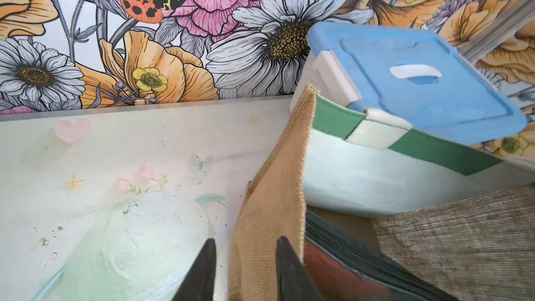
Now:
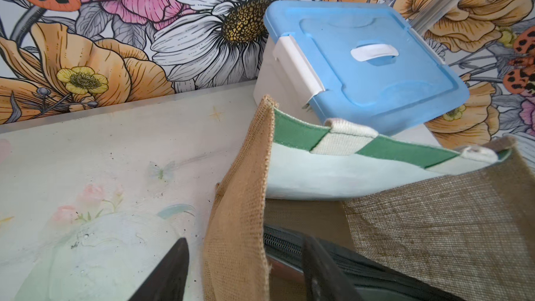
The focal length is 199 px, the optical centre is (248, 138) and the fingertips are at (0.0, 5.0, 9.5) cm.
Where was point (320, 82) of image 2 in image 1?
[357, 92]
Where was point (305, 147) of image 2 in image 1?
[341, 135]
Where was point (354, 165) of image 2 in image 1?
[388, 165]
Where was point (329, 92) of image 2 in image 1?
[365, 101]
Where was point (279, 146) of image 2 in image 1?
[317, 133]
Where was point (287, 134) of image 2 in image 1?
[325, 120]
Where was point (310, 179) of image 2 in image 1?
[343, 178]
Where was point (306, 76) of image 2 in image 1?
[344, 85]
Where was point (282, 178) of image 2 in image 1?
[316, 172]
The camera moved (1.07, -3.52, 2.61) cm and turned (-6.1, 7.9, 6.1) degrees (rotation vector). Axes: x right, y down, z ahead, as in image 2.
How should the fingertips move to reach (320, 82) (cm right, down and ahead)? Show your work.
In image 1: (357, 92)
Lens distortion: small
Corrected for the turn = (357, 92) rotated by (6.1, -7.9, -6.1) degrees = (320, 63)
Shift in y = 63 - 82 = -19 px
Pixels from centre = 63 - 138 = -75 px
Depth = (focal length × move down - pixels from centre × move ahead) / shift = (199 × (-3.52) - (-75) × 2.61) / (-19) = (-700.48 - (-195.75)) / (-19) = -504.73 / (-19) = 26.6 cm
Right of the camera ≈ 9.6 cm
Down from the camera ≈ -7.0 cm
Offset = (right, down, depth) - fingertips = (9.6, -7.0, 26.6) - (0.0, 5.0, 9.5) = (9.6, -12.0, 17.1) cm
Would closing now pinch that exact spot? no
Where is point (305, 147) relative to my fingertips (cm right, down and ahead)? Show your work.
In image 1: (341, 135)
Lens distortion: small
Corrected for the turn = (341, 135) rotated by (6.1, -7.9, -6.1) degrees = (308, 106)
Shift in y = 106 - 147 = -41 px
Pixels from centre = 106 - 138 = -32 px
Depth = (focal length × move down - pixels from centre × move ahead) / shift = (199 × (-3.52) - (-32) × 2.61) / (-41) = (-700.48 - (-83.52)) / (-41) = -616.96 / (-41) = 15.0 cm
Right of the camera = (x - centre x) × depth / focal length = (305 - 248) × 15.0 / 199 = 4.3 cm
Down from the camera = (y - centre y) × depth / focal length = (147 - 138) × 15.0 / 199 = 0.7 cm
Offset = (right, down, depth) - fingertips = (4.3, 0.7, 15.0) - (0.0, 5.0, 9.5) = (4.3, -4.3, 5.5) cm
Would closing now pinch that exact spot? no
